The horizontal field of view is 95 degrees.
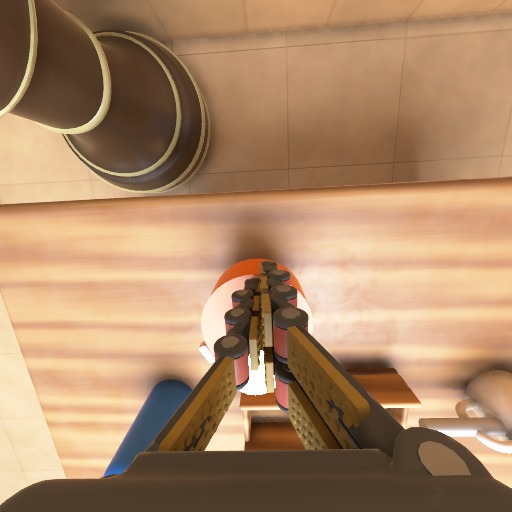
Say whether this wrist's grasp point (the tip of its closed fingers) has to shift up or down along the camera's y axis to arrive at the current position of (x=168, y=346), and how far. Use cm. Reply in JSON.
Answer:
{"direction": "down", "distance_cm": 10.2}

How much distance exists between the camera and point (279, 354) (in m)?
0.10

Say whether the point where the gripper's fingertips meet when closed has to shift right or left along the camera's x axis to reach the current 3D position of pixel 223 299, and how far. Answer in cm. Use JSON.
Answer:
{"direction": "left", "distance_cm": 3.2}

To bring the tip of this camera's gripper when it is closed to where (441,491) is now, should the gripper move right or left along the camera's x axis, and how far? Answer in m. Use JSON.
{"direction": "right", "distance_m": 0.025}

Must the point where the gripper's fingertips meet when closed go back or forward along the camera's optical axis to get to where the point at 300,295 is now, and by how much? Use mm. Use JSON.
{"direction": "forward", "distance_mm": 32}

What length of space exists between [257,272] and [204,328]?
0.232 feet

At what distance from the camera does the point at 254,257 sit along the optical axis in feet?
0.98

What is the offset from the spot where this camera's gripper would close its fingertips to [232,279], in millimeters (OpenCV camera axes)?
(-24, -10, 30)

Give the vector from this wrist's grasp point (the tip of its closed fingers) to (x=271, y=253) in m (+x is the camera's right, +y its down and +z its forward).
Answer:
(0.016, -0.033, 0.132)

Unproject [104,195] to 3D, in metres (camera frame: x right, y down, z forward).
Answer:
(-0.700, -0.280, 1.074)

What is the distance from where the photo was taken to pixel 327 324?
0.32 m

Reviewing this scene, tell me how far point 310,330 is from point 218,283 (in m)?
0.09

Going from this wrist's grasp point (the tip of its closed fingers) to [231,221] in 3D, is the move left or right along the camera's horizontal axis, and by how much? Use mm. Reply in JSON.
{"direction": "left", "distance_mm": 34}

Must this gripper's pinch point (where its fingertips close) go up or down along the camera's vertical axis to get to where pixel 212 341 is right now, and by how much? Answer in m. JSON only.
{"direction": "down", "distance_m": 0.048}

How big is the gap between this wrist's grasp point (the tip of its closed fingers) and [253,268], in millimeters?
49

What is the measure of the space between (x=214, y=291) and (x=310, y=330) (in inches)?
3.61

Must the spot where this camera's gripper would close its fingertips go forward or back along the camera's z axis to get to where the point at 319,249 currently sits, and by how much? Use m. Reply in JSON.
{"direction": "forward", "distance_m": 0.129}

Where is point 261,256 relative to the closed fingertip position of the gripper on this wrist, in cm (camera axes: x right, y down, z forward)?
(0.3, -2.9, 13.3)

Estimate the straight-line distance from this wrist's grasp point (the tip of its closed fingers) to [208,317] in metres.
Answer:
0.07

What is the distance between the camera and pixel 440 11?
2.749 feet
